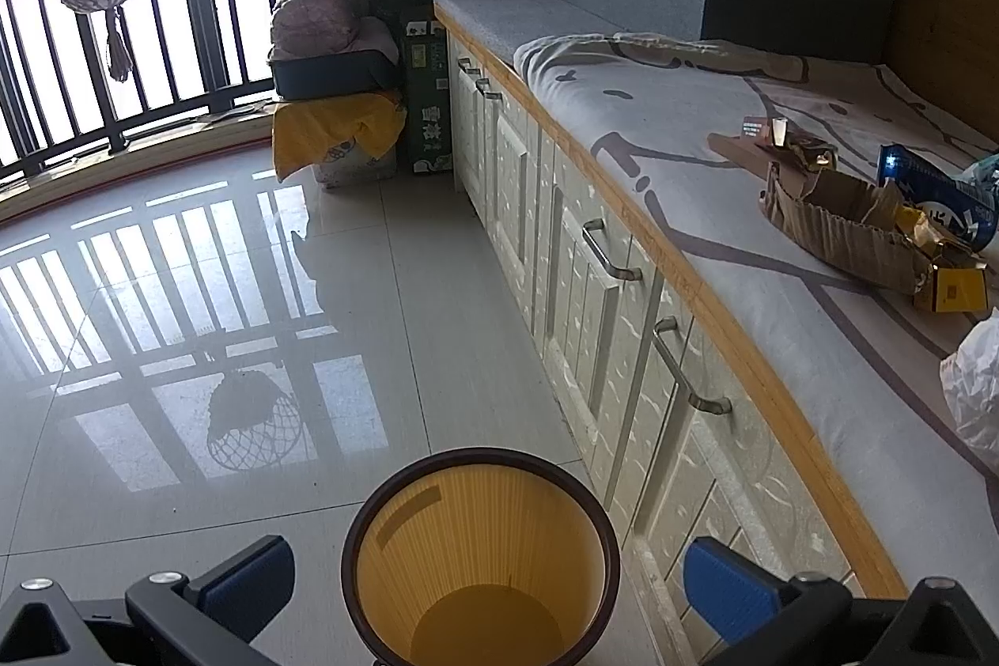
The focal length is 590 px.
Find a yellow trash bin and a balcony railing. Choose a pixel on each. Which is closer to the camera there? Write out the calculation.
Yellow trash bin: pixel (483, 579), depth ≈ 73.7 cm
Balcony railing: pixel (56, 65), depth ≈ 140.5 cm
Compare the depths: 73.7 < 140.5
Closer to the camera: yellow trash bin
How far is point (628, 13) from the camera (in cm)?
76.8
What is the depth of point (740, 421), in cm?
39.7
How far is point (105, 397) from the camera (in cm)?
102.5
